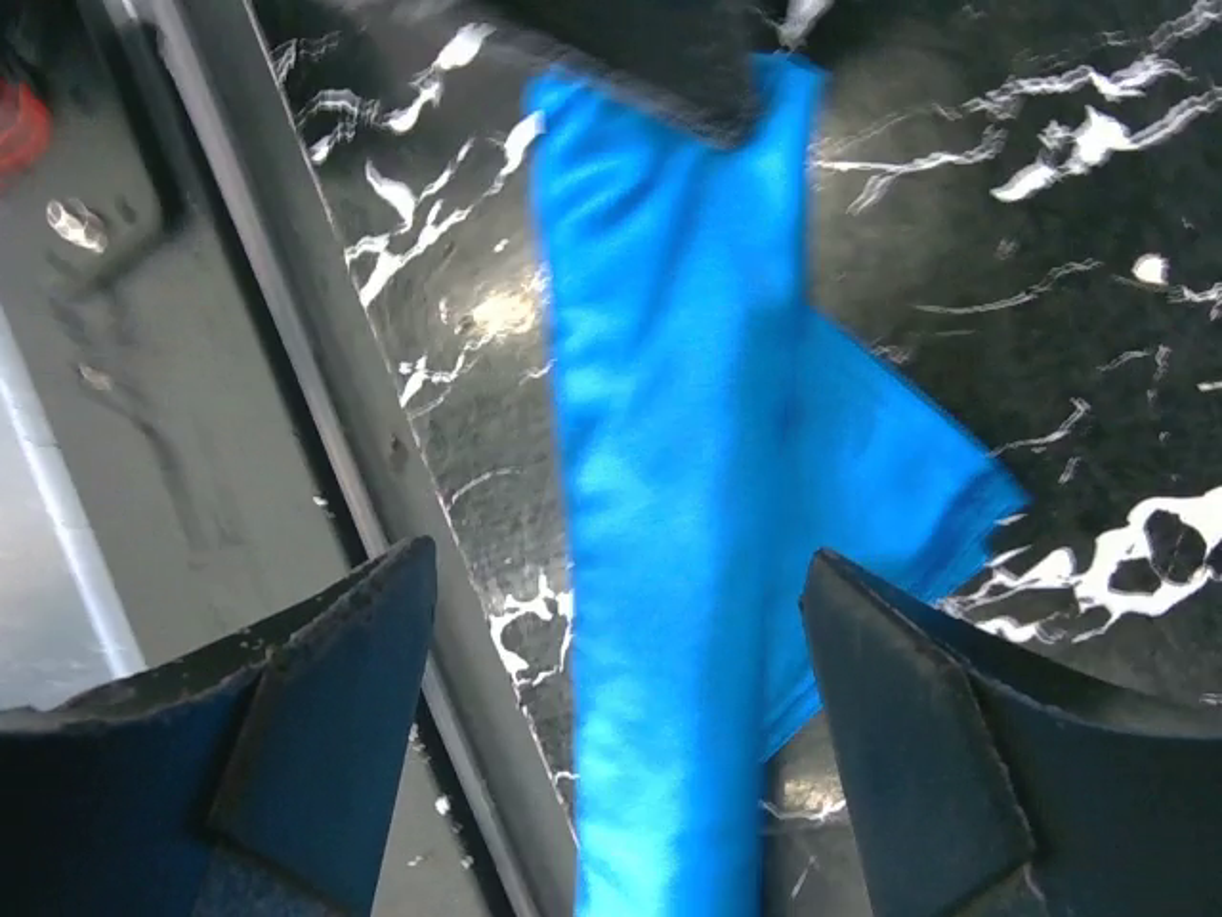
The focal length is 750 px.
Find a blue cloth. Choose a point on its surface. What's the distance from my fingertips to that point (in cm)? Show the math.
Where the fingertips would meet: at (609, 564), depth ≈ 14.9 cm
Blue cloth: at (736, 440), depth ≈ 17.5 cm
Forward = object depth − fingertip depth = 17.5 − 14.9 = 2.6 cm
Right of the fingertips ≈ 2.9 cm
Down from the fingertips ≈ -2.6 cm
Straight-line distance = √(forward² + right² + down²) = √(2.6² + 2.9² + (-2.6)²) = 4.7 cm
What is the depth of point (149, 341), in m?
0.267
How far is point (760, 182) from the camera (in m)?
0.171
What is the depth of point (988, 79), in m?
0.168
